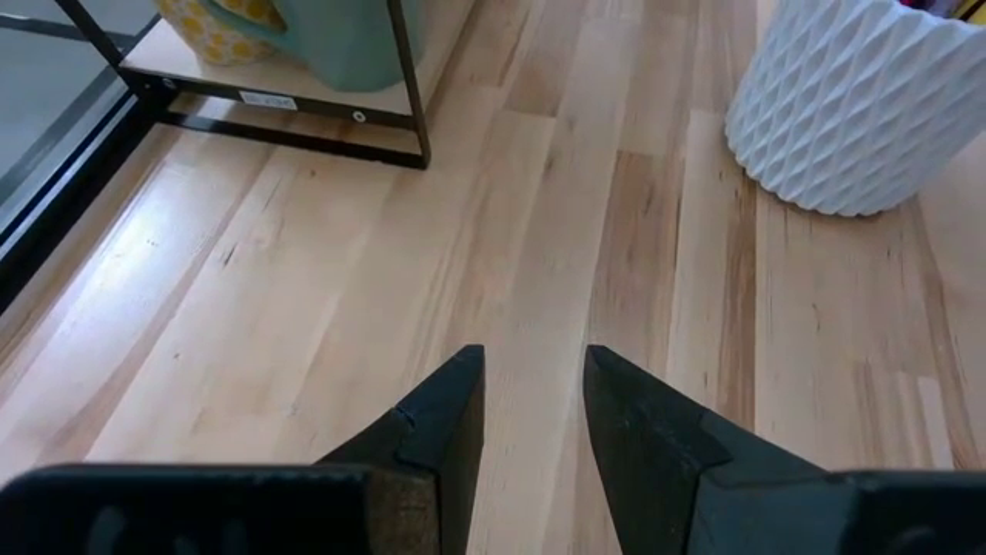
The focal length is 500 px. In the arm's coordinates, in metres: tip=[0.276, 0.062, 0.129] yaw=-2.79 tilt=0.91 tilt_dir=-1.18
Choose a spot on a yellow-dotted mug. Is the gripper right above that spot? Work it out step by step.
Yellow-dotted mug: pixel (227, 48)
Where the gripper would land: (533, 484)
Offset right in the picture ≈ -0.175 m
Offset up in the picture ≈ 0.234 m
Picture right, in the arm's axes = (cos(yaw), sin(yaw)) = (cos(-2.79), sin(-2.79)) = (-0.939, -0.344)
Picture up, in the arm's axes = (-sin(yaw), cos(yaw)) = (0.344, -0.939)
Move = offset right × picture right + offset up × picture up = -0.175 × (-0.939, -0.344) + 0.234 × (0.344, -0.939) = (0.245, -0.160) m
New position = tip + move = (0.276, 0.062) + (0.245, -0.160) = (0.521, -0.098) m
Length of the move = √(0.245² + (-0.160)²) = 0.293 m
Lined up (within 0.02 m)? 0.293 ≥ 0.02, so no
